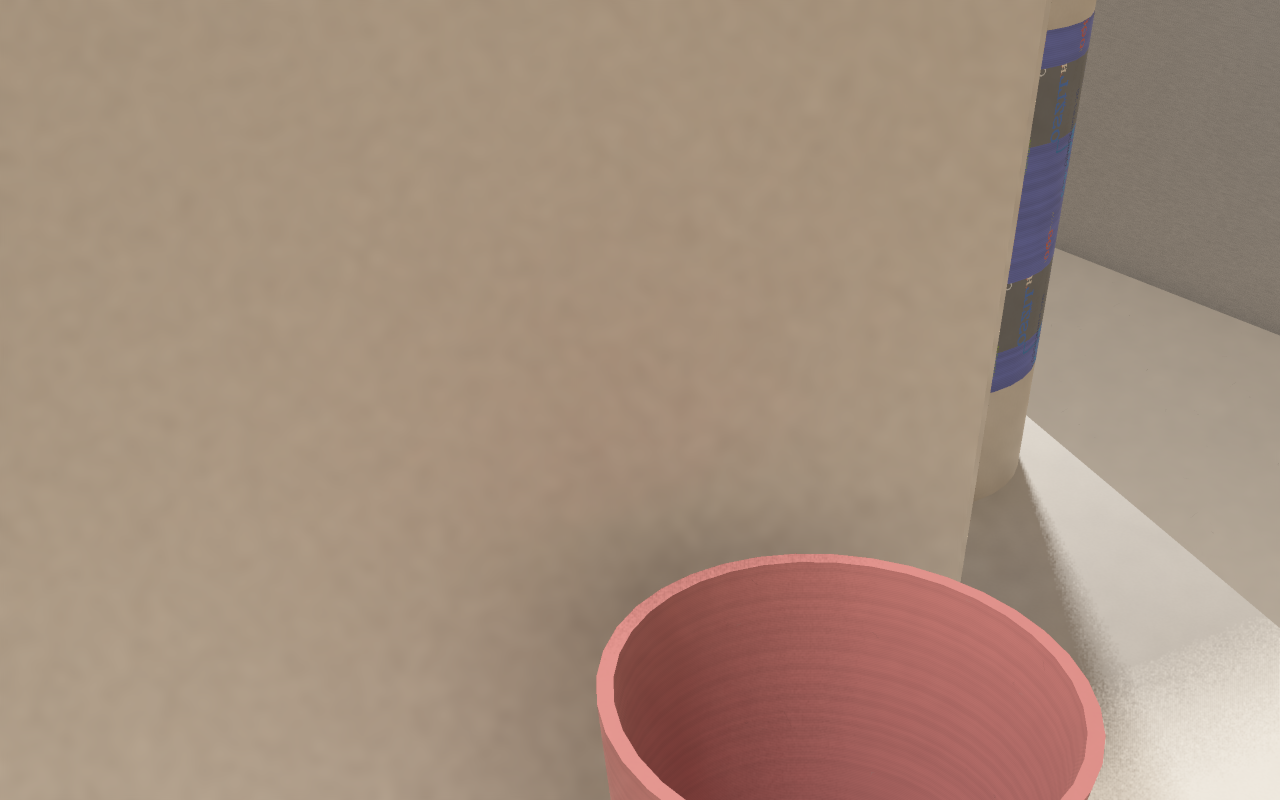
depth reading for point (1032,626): 30.6 cm
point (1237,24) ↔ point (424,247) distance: 279.0 cm
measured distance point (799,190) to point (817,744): 11.4 cm
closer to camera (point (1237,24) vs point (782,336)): point (782,336)
